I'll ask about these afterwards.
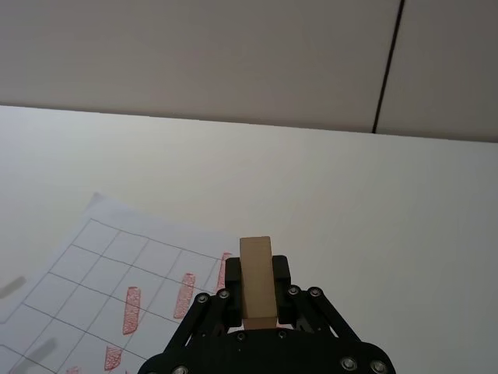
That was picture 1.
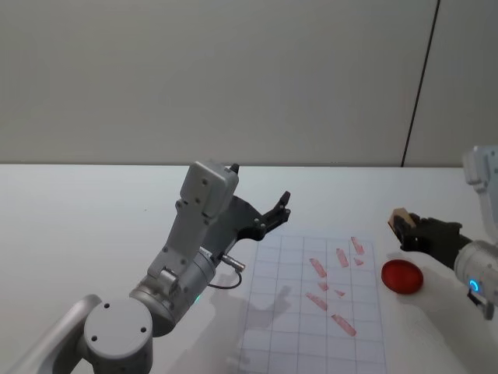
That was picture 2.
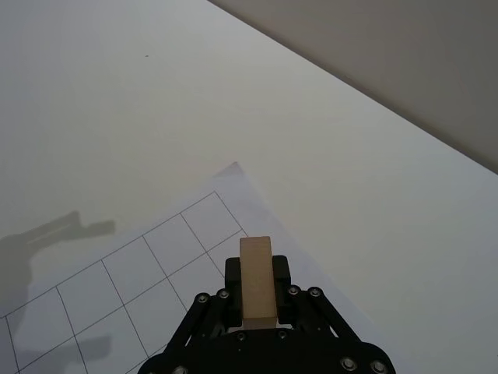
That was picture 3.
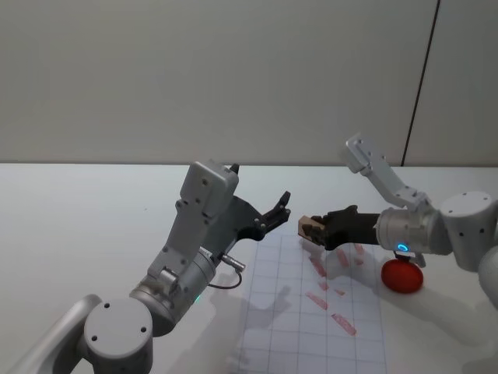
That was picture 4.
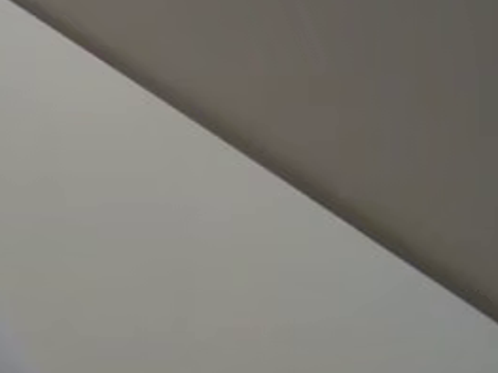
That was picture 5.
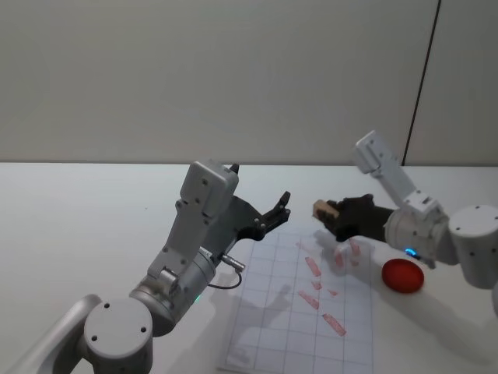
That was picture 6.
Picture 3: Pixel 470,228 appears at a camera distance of 23 centimeters.
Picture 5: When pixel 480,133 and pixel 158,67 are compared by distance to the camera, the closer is pixel 480,133.
